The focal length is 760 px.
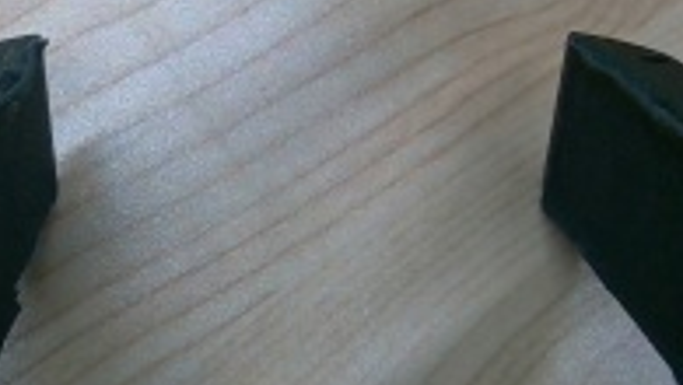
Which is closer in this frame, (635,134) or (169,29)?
(635,134)

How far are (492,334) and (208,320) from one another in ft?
0.117

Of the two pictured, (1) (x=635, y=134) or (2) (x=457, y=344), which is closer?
(1) (x=635, y=134)

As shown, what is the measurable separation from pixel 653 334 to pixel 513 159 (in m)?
0.035

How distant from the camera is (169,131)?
104 mm

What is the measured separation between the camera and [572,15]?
0.388 feet

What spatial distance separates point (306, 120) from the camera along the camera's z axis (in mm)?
107

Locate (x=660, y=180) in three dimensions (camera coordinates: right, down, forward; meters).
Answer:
(0.030, -0.001, 0.076)

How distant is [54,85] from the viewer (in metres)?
0.104

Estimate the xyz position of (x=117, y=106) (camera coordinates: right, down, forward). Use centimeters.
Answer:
(-3.2, -1.2, 10.5)

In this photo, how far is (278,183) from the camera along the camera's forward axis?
104mm

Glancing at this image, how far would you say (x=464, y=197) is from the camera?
10.6cm

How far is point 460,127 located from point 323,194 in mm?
22

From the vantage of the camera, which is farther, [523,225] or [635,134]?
[523,225]

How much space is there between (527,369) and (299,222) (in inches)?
1.32

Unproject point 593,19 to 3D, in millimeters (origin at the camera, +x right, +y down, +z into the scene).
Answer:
(38, -27, 118)

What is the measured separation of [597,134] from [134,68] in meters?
0.062

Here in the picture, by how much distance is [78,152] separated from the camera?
0.333 feet

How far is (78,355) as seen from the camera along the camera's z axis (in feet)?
0.306

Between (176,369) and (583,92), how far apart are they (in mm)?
58

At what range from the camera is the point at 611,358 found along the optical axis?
0.101 m
